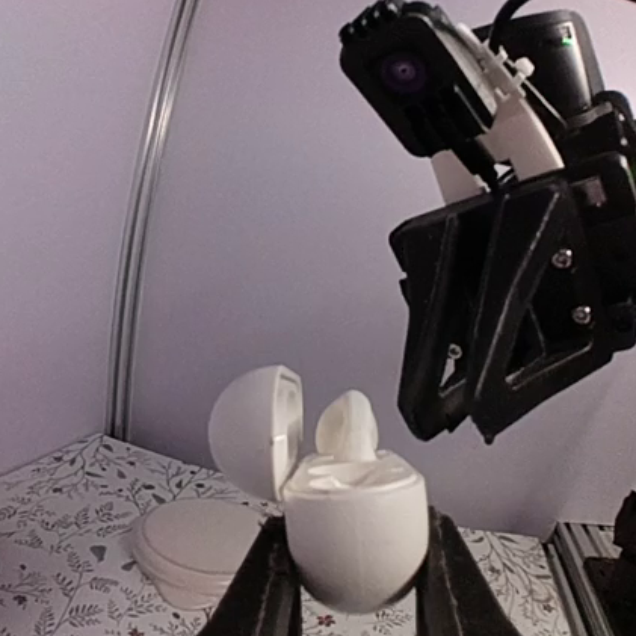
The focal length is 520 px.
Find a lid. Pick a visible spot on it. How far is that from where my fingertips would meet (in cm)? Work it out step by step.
Where the fingertips would meet: at (357, 538), depth ≈ 9.4 cm
Lid: at (256, 431), depth ≈ 7.7 cm
Ahead = object depth − fingertip depth = 7.7 − 9.4 = -1.7 cm
Right of the fingertips ≈ -1.6 cm
Down from the fingertips ≈ -2.8 cm
Distance = √(ahead² + right² + down²) = √((-1.7)² + (-1.6)² + (-2.8)²) = 3.6 cm
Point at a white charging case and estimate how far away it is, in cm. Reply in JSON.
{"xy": [352, 499], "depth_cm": 7.1}
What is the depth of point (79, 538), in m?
0.459
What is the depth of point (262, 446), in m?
0.077
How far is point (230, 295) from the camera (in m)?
0.767
